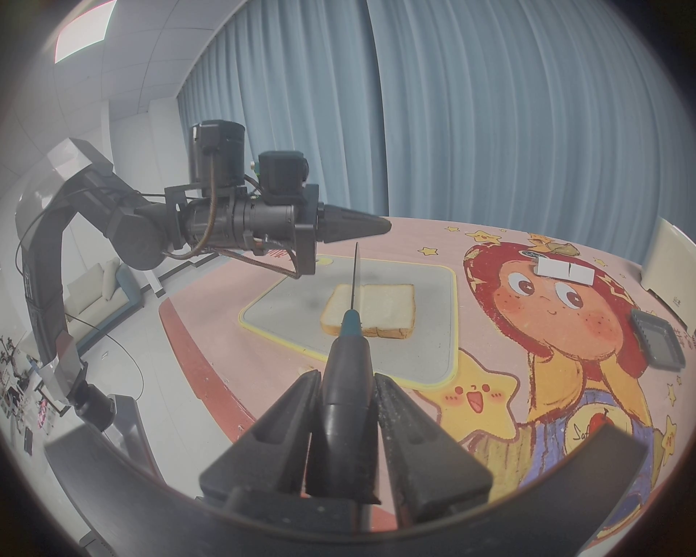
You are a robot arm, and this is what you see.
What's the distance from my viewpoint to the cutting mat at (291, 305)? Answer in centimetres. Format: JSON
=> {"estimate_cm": 23.1}
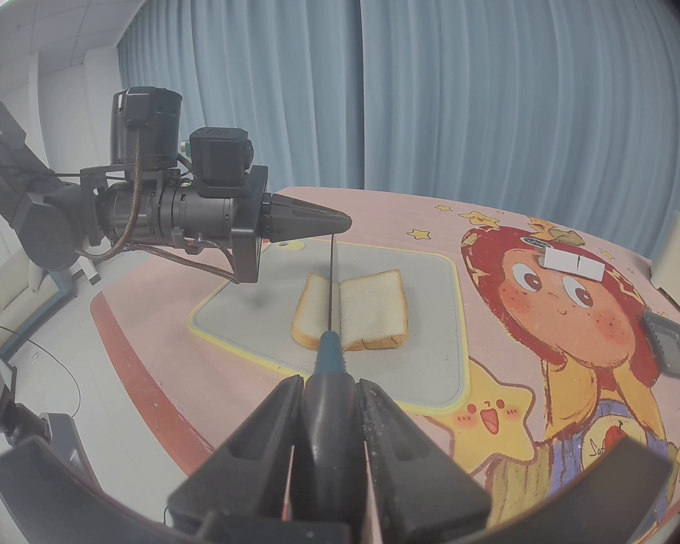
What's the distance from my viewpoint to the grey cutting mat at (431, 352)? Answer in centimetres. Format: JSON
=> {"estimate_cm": 15.2}
